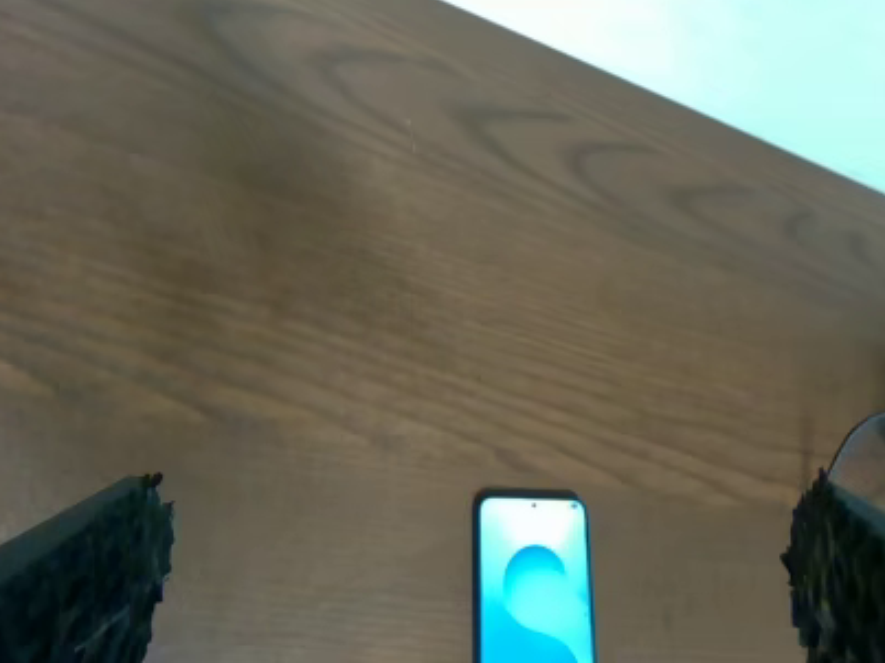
Projected onto the approach axis, the distance from the fingertips to the phone comes to 21.8 cm.
The horizontal and vertical correction to target the phone is 2.6 cm to the right and 27.1 cm down.
